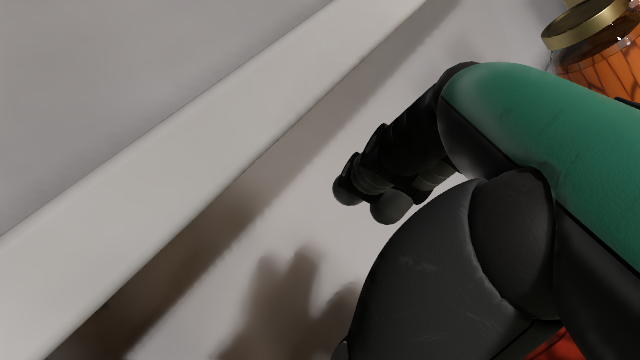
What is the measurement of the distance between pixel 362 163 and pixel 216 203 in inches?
9.57

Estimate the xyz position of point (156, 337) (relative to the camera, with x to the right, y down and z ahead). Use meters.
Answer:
(-0.122, 0.118, 0.364)

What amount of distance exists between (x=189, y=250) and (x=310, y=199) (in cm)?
14.0

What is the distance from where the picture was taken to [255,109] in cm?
12.8

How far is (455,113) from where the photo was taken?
0.13 metres

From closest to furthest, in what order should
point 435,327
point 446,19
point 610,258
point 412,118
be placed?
point 610,258
point 435,327
point 412,118
point 446,19

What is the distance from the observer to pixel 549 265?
3.40 inches

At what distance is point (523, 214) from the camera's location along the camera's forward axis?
89 mm

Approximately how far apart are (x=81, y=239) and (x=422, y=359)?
73 millimetres

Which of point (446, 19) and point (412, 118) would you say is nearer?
point (412, 118)

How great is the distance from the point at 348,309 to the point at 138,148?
1.335ft

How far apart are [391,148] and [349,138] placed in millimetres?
362

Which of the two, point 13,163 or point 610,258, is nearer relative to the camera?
point 610,258

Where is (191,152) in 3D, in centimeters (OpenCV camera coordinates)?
(-3.0, -0.6, 11.3)

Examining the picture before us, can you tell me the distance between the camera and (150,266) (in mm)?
375

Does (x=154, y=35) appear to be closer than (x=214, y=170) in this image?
No

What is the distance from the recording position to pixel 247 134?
0.12m

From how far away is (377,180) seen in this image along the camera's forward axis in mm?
214

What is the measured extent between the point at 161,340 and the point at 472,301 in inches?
12.78

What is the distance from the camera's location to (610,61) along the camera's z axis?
0.45 metres

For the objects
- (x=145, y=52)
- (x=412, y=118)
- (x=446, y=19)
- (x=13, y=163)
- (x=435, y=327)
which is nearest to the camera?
(x=435, y=327)

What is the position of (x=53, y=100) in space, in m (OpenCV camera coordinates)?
(-0.199, -0.059, 0.363)

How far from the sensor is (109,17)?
40.9 cm
